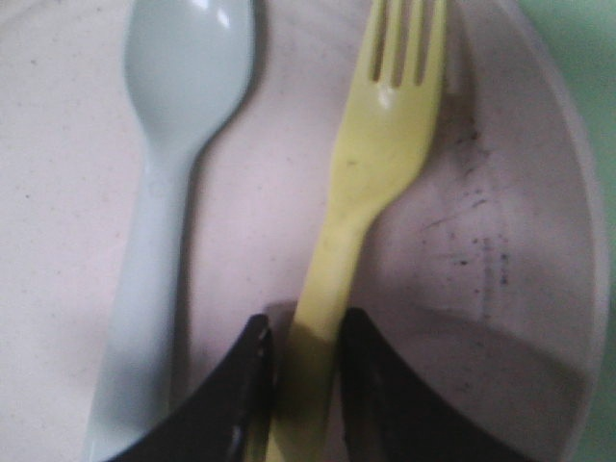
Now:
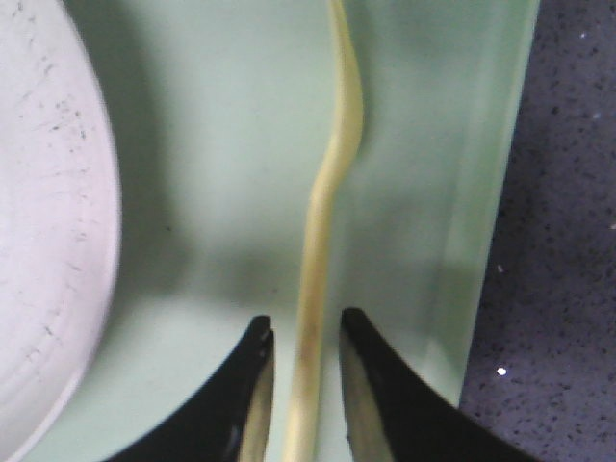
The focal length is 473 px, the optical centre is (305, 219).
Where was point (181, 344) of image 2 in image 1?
out of view
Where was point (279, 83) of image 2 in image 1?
out of view
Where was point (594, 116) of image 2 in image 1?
out of view
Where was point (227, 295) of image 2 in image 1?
out of view
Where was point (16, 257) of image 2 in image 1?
hidden
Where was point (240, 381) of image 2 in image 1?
on the gripper
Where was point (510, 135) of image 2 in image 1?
out of view
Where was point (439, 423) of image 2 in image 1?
on the gripper
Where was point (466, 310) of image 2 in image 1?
out of view
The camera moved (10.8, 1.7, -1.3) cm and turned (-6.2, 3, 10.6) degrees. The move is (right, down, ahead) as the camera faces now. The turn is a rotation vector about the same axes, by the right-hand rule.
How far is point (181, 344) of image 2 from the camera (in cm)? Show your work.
Same point in image 1: out of view, so can't triangulate
Depth by eye ≈ 15.7 cm
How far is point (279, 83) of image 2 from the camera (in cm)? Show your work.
Same point in image 1: out of view, so can't triangulate
Depth by eye ≈ 14.6 cm
